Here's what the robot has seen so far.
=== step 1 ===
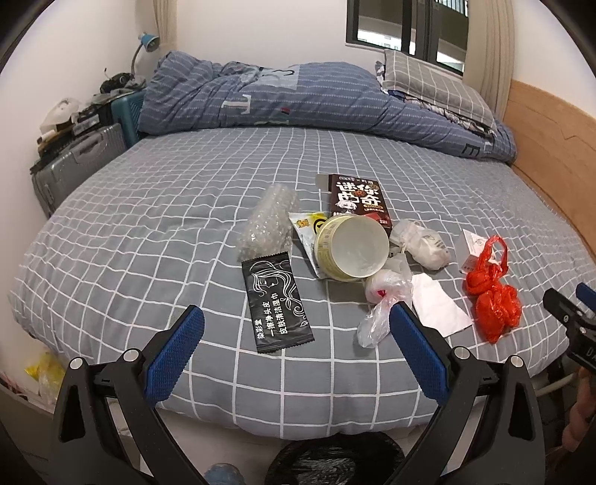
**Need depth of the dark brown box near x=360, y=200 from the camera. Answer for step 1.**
346 mm.

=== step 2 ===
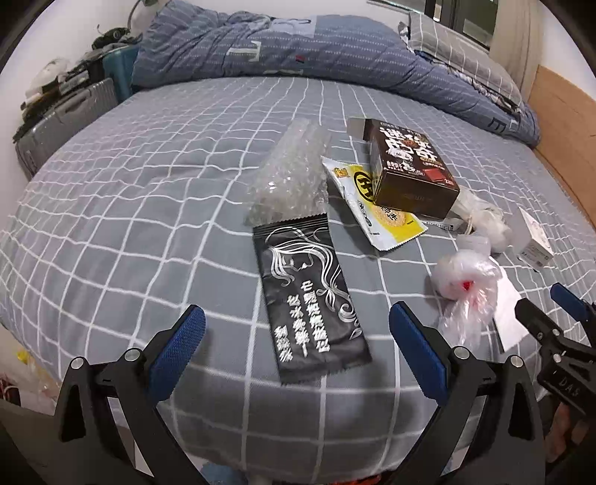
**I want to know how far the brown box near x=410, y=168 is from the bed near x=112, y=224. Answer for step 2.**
308 mm.

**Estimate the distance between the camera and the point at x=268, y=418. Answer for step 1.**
178 mm.

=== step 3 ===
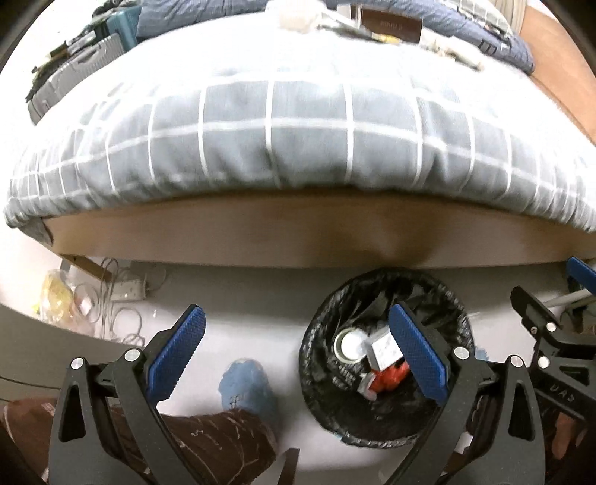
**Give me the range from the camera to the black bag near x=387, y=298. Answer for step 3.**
361 mm.

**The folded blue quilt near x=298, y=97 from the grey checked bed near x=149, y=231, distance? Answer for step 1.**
745 mm.

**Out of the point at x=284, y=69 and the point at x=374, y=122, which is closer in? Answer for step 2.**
The point at x=374, y=122.

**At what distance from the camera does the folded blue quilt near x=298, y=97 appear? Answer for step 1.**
763 mm.

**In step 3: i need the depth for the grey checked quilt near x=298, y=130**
125 mm.

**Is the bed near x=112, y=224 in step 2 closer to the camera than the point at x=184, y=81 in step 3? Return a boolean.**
False

